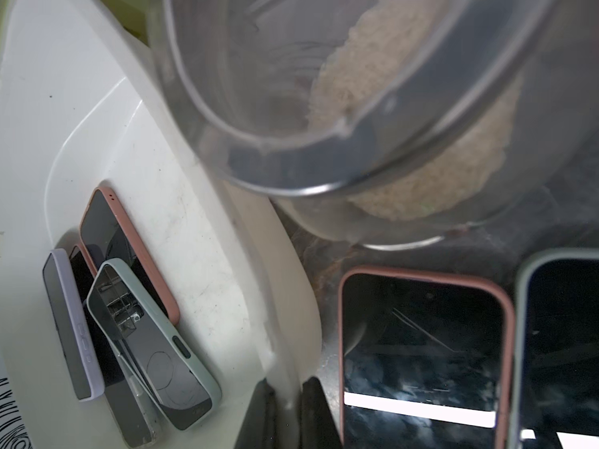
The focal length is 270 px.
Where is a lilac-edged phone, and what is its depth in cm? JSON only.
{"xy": [71, 326], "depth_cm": 29.0}
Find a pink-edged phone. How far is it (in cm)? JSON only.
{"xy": [111, 239], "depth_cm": 25.6}
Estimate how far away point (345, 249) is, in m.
0.150
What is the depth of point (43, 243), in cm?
29.8
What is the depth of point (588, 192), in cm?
9.8
